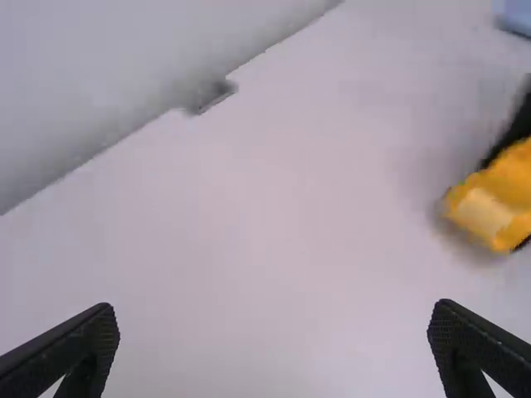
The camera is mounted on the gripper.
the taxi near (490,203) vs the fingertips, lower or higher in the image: higher
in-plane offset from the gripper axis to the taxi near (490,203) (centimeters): right 15.0, down 2.6
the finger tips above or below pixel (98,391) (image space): above
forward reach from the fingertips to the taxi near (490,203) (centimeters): 12.9
